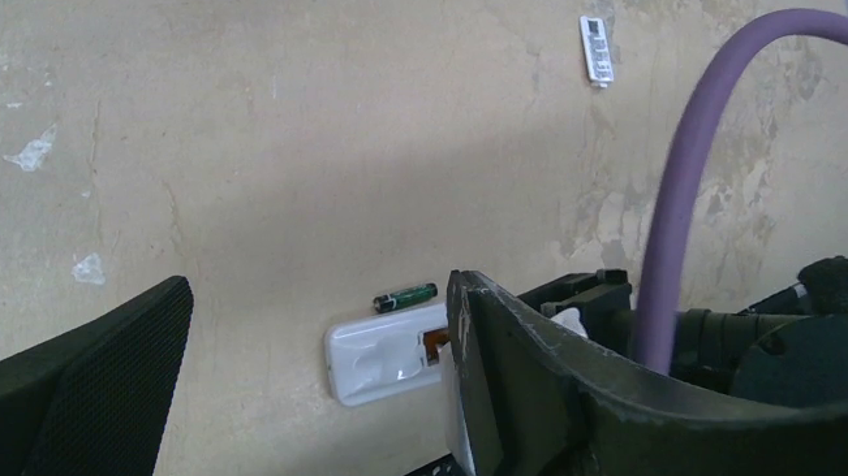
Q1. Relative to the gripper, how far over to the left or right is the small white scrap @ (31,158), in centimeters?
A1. Approximately 16.7 cm to the left.

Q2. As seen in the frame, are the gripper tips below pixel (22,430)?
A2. No.

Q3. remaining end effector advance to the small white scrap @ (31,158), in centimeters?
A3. 13.2 cm in the pointing direction.

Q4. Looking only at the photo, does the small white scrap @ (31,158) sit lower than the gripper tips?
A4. No.

